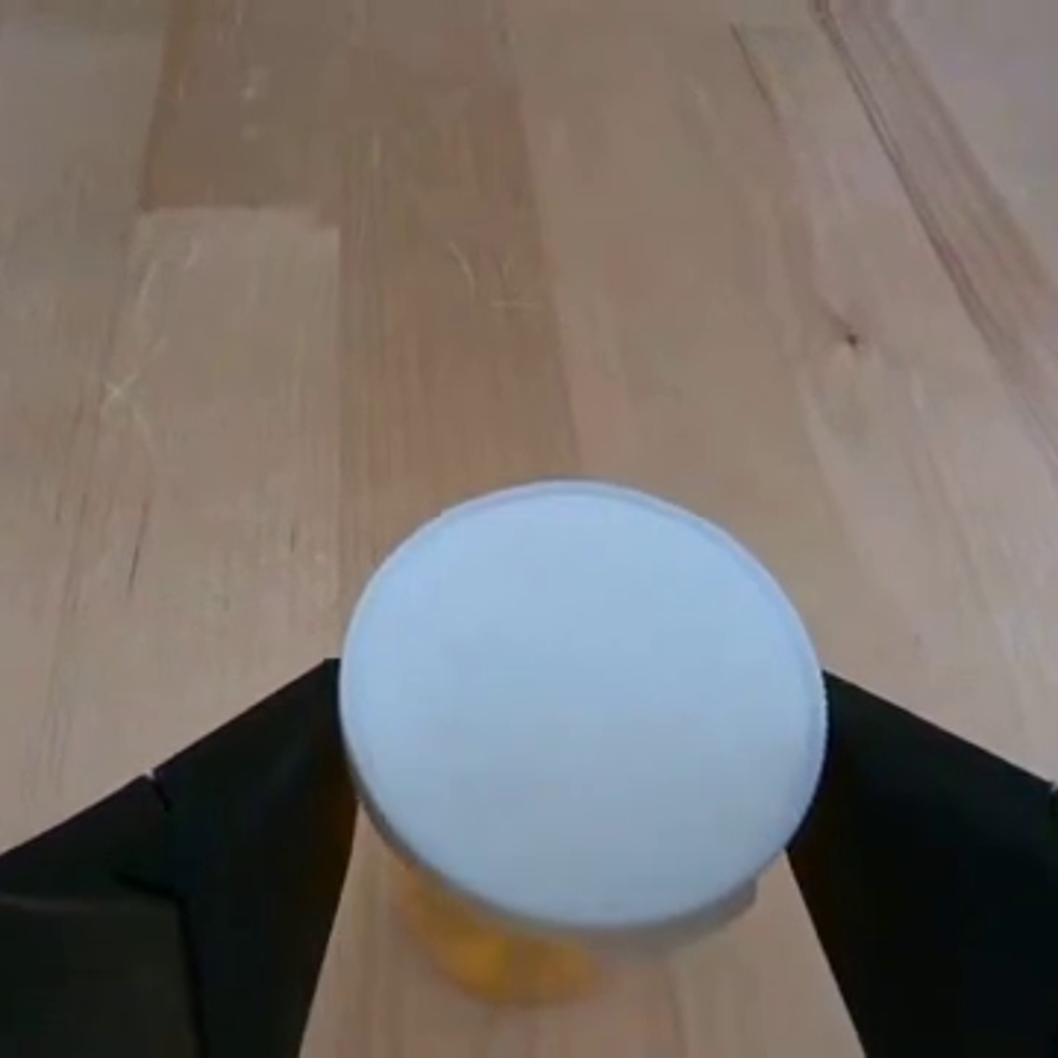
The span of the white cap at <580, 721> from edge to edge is 44 mm.
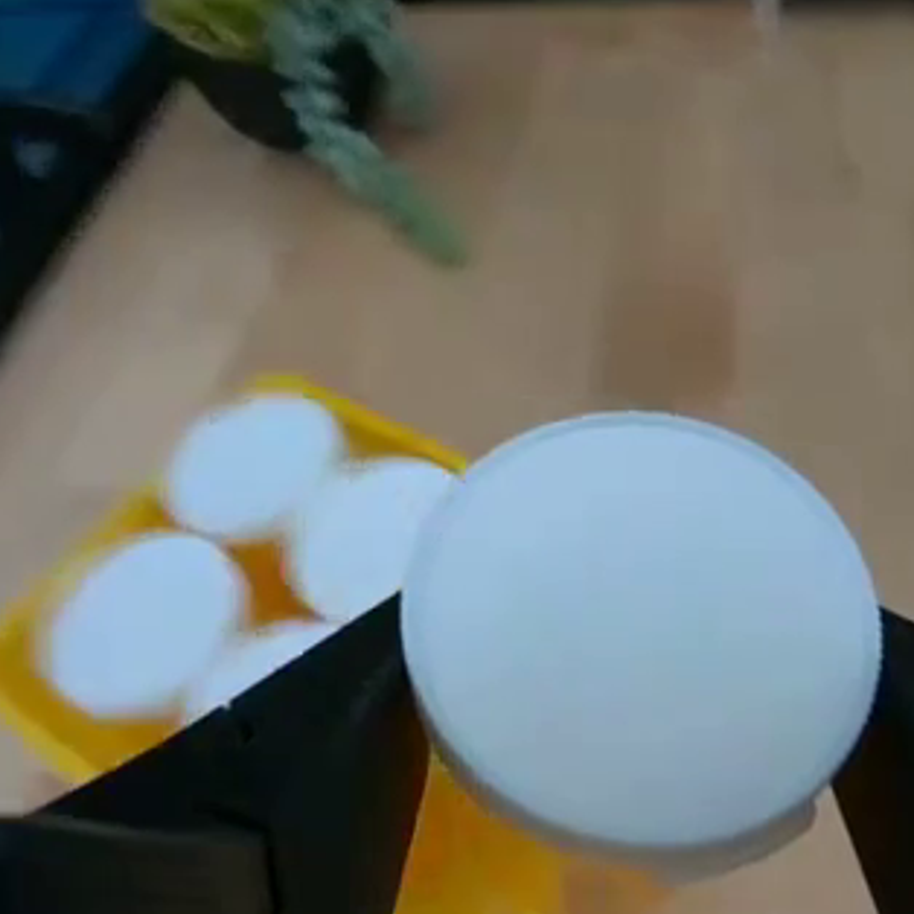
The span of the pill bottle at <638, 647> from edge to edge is 43 mm.
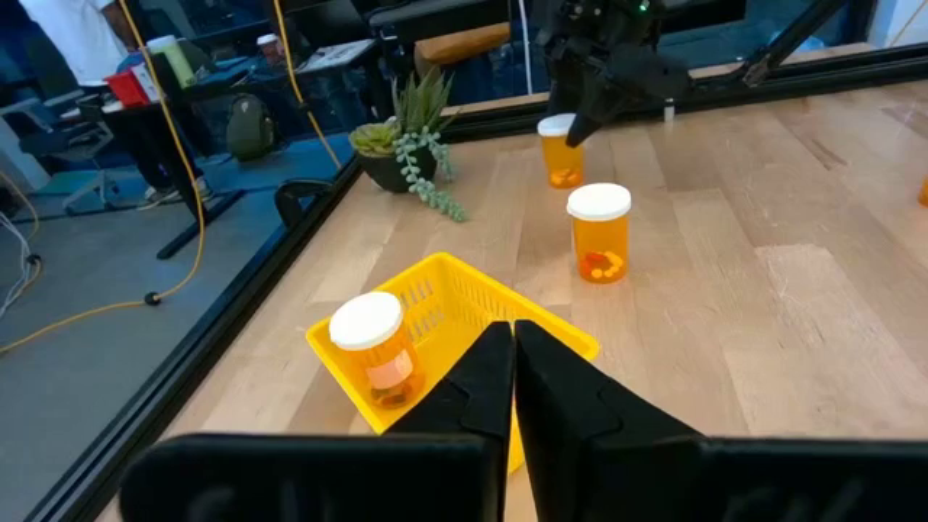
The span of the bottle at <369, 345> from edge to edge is 37 mm.
